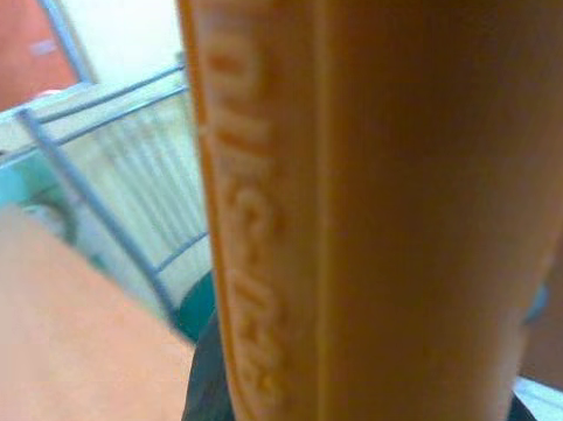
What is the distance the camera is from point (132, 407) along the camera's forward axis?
0.220 metres

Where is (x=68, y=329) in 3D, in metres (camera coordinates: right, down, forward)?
(-0.144, 0.080, 0.312)

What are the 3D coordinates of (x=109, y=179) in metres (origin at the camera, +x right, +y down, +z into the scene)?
(-0.341, -0.062, 0.922)

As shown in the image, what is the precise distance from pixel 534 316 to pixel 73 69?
99.0 centimetres

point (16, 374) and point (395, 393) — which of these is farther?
point (16, 374)

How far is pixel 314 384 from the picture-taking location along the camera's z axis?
0.066 meters

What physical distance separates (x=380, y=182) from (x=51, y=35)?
99.2 cm

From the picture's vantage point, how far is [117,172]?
3.049ft

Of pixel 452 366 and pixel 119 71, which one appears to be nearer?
pixel 452 366

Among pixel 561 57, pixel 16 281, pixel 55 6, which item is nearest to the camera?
pixel 561 57

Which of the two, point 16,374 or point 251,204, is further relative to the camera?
point 16,374

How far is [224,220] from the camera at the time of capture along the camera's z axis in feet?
0.218

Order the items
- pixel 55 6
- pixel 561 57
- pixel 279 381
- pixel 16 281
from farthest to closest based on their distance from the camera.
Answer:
pixel 55 6 → pixel 16 281 → pixel 279 381 → pixel 561 57

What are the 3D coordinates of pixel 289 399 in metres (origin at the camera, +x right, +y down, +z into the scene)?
(0.001, 0.028, 0.069)

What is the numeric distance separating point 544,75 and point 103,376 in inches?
10.26

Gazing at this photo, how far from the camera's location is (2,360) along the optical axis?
0.992 ft

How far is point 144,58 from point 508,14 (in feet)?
3.231

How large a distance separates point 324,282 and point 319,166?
0.050ft

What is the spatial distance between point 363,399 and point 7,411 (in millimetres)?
259

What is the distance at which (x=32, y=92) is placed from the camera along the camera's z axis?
0.868 m

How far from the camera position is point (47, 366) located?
0.914 ft

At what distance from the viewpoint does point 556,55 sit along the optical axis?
45mm

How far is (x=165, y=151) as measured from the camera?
984 mm
